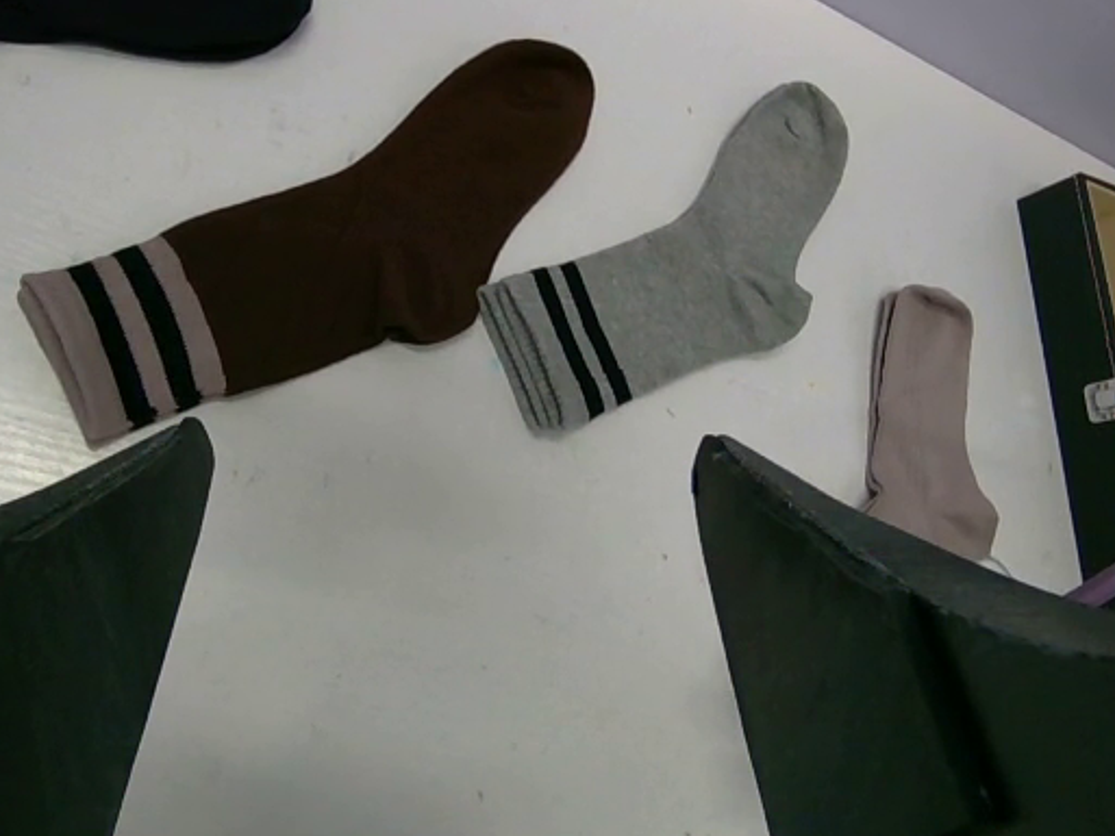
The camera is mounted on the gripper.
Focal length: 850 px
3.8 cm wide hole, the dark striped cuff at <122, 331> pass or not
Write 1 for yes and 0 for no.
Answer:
0
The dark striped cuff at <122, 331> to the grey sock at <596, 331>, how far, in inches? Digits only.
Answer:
8.9
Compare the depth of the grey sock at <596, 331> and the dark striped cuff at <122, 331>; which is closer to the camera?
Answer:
dark striped cuff
